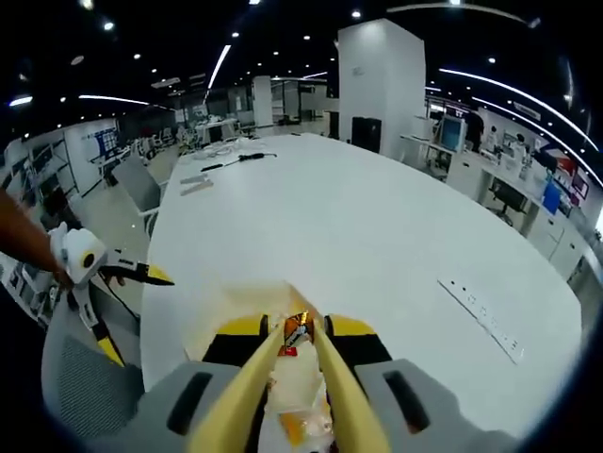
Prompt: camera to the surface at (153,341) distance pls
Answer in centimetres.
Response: Approximately 23.8 cm

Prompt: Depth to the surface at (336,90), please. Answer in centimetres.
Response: Approximately 288.9 cm

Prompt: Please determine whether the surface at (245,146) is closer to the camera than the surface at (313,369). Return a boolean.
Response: False

